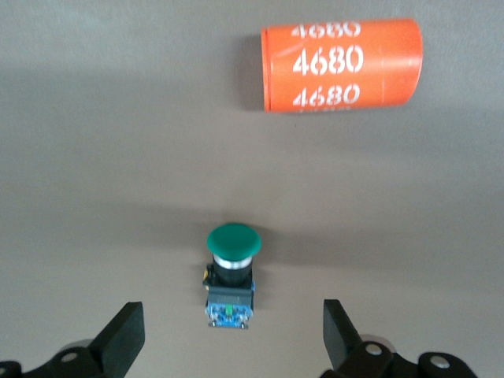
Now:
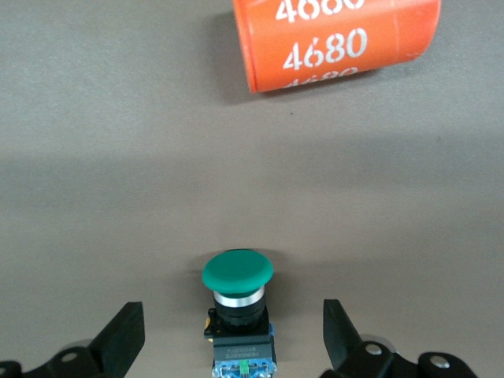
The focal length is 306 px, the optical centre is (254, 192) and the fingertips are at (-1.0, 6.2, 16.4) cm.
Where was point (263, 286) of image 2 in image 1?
[252, 256]
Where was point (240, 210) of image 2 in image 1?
[242, 194]
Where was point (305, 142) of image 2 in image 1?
[303, 149]
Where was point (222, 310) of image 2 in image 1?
[218, 268]
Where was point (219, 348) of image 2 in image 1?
[212, 294]
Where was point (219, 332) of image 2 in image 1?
[214, 283]
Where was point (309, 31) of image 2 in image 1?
[316, 82]
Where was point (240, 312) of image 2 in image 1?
[232, 272]
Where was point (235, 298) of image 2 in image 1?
[229, 262]
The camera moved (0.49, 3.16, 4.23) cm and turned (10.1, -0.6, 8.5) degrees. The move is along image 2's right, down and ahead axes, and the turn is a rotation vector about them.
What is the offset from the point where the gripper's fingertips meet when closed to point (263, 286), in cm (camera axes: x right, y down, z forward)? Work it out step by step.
Match in image 1: (252, 256)
Lens distortion: small
With the camera's turn undone = (252, 256) rotated by (-10.1, 0.6, -8.5) degrees = (269, 314)
Shift in y = 314 - 286 = 28 px
Pixels from centre = 314 - 192 = 122 px
Depth = (focal length · move down - pixels from centre · move ahead) / shift = (306 · 3.16 - 122 · 4.23) / 28 = (966.96 - 516.06) / 28 = 450.9 / 28 = 16.1 cm
Right of the camera = (x - centre x) · depth / focal length = (263 - 254) · 16.1 / 306 = 0.5 cm
Down from the camera = (y - centre y) · depth / focal length = (286 - 192) · 16.1 / 306 = 4.9 cm
From the fingertips = (right, down, depth) - fingertips = (0.5, 4.9, 16.1) - (-1.0, 6.2, 16.4) = (1.5, -1.3, -0.3) cm
Would closing now pinch that exact spot? maybe
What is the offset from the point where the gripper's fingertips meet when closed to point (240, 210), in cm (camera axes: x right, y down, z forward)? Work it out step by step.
Match in image 1: (242, 194)
Lens distortion: small
With the camera's turn undone = (242, 194) rotated by (-10.1, 0.6, -8.5) degrees = (250, 250)
Shift in y = 250 - 210 = 40 px
Pixels from centre = 250 - 192 = 58 px
Depth = (focal length · move down - pixels from centre · move ahead) / shift = (306 · 3.16 - 58 · 4.23) / 40 = (966.96 - 245.34) / 40 = 721.62 / 40 = 18.0 cm
Right of the camera = (x - centre x) · depth / focal length = (240 - 254) · 18.0 / 306 = -0.8 cm
Down from the camera = (y - centre y) · depth / focal length = (210 - 192) · 18.0 / 306 = 1.1 cm
From the fingertips = (right, down, depth) - fingertips = (-0.8, 1.1, 18.0) - (-1.0, 6.2, 16.4) = (0.2, -5.1, 1.6) cm
Would closing now pinch that exact spot? no
